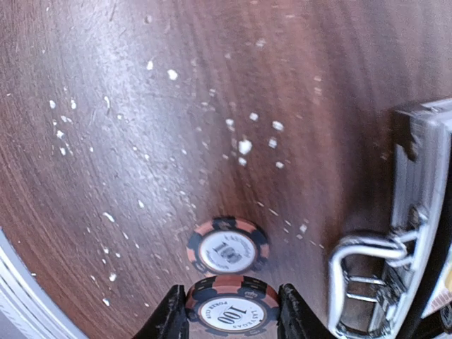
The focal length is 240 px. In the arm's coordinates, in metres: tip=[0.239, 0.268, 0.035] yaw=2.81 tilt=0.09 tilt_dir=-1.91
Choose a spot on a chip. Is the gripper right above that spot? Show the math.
Chip: pixel (228, 304)
Where the gripper would land: (233, 296)
Error right in the picture ≈ -0.002 m
Error up in the picture ≈ 0.011 m (measured in the arm's xy plane; from this camera angle, the point appears below the landing spot)
Picture right, in the arm's axes = (cos(yaw), sin(yaw)) = (cos(2.81), sin(2.81)) = (-0.946, 0.326)
Picture up, in the arm's axes = (-sin(yaw), cos(yaw)) = (-0.326, -0.946)
Move = error right × picture right + error up × picture up = -0.002 × (-0.946, 0.326) + 0.011 × (-0.326, -0.946) = (-0.002, -0.011) m
Goal = tip + move = (0.239, 0.268) + (-0.002, -0.011) = (0.237, 0.257) m
Distance to move = √((-0.002)² + (-0.011)²) = 0.011 m
Lined up (within 0.02 m)? 0.011 < 0.02, so yes
